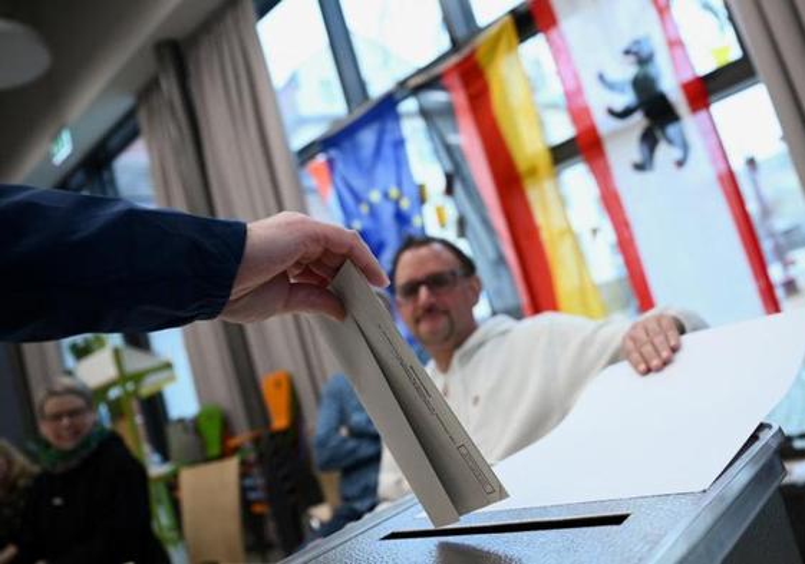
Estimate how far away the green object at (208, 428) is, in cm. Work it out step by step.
Edge pixels: (208, 404), (214, 459)
Real size ≈ 32.9 cm
Apparent size = √((214 − 208)² + (459 − 404)²) = 55 px
Focal length ≈ 690 px
Distance from the camera = focal length × real size ÷ apparent size = 690 × 32.9 ÷ 55 = 412.7 cm
